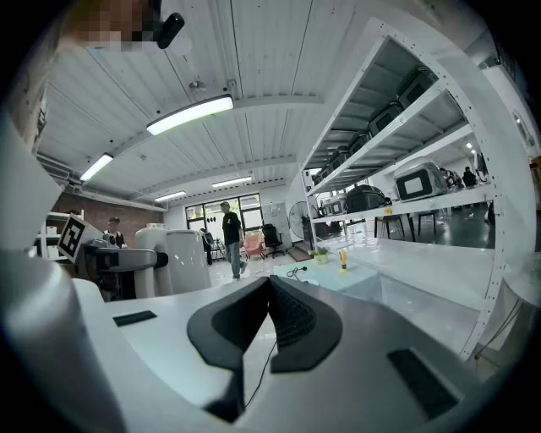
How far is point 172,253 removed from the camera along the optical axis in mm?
206

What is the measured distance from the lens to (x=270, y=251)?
464.5cm

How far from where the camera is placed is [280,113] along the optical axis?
189.8 centimetres

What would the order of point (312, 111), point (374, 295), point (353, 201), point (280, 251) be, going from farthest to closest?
point (280, 251) → point (312, 111) → point (353, 201) → point (374, 295)

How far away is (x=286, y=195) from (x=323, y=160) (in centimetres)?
325.8

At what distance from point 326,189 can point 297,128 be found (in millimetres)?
1557

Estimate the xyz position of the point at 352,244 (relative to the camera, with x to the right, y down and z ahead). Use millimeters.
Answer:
(999, 369, 1360)

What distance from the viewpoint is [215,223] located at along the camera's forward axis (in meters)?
4.799

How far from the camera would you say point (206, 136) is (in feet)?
6.895

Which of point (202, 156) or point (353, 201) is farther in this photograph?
point (202, 156)

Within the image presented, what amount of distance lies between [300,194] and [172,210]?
211.34 inches

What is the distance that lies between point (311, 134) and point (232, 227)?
2.586m

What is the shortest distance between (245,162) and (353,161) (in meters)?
3.118

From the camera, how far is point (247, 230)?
15.936 ft

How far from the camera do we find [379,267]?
66.6 cm

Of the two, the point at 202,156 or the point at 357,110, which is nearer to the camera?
the point at 357,110

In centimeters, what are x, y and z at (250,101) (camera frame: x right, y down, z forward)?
(-27.8, -163.2, 147.4)

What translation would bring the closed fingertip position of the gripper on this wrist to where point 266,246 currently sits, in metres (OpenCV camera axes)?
(-0.106, 1.061, 4.216)

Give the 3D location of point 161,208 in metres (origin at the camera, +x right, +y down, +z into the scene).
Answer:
(-4.284, -0.229, 4.179)

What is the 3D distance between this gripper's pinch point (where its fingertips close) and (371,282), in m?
0.854

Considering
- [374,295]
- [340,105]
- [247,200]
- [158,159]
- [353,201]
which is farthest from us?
[247,200]

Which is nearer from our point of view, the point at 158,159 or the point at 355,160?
the point at 355,160

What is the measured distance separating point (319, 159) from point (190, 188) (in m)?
4.440

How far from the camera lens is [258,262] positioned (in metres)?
3.854

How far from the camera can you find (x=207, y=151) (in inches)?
101.85

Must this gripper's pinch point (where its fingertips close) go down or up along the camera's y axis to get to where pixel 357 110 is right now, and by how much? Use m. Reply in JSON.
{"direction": "up", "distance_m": 0.939}

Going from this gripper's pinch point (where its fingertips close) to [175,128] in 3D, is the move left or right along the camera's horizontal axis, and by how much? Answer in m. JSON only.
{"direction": "left", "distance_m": 1.622}
